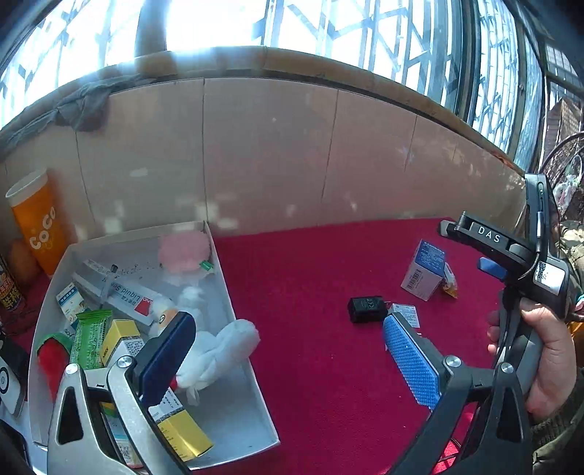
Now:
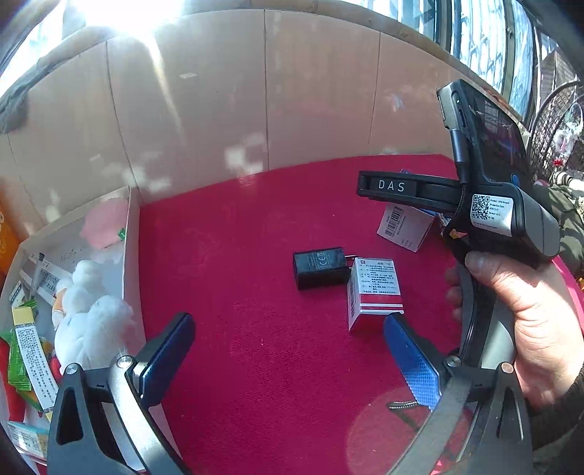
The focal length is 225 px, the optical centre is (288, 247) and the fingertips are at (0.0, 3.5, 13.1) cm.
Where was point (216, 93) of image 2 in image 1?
[291, 152]
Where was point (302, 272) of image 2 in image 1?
[358, 310]
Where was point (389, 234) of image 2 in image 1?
[409, 287]
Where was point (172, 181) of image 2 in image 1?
[239, 223]
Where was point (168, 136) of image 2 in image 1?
[244, 183]
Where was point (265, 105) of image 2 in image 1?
[326, 169]
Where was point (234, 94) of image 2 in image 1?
[304, 155]
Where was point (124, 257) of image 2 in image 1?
[226, 289]
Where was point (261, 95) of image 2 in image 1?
[324, 160]
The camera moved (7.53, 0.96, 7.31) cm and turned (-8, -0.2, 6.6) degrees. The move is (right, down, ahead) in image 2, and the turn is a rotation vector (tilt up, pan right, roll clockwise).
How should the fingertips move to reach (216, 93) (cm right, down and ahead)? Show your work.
In image 1: (291, 152)
Lens distortion: too large to triangulate
Depth by eye ≈ 21.9 cm
Right of the camera ≈ -8.8 cm
Down from the camera ≈ -19.0 cm
Offset = (right, down, depth) − fingertips = (-8.8, -19.0, 21.9) − (0.0, 3.5, 13.1) = (-8.8, -22.5, 8.8) cm
Between the fingers? no
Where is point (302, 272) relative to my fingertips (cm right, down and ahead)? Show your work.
In image 1: (358, 310)
Lens distortion: too large to triangulate
Depth by eye ≈ 17.0 cm
Right of the camera = (x − centre x) × depth / focal length = (302 − 288) × 17.0 / 225 = 1.1 cm
Down from the camera = (y − centre y) × depth / focal length = (272 − 247) × 17.0 / 225 = 1.9 cm
Offset = (right, down, depth) − fingertips = (1.1, 1.9, 17.0) − (0.0, 3.5, 13.1) = (1.1, -1.6, 3.9) cm
Between the fingers? no
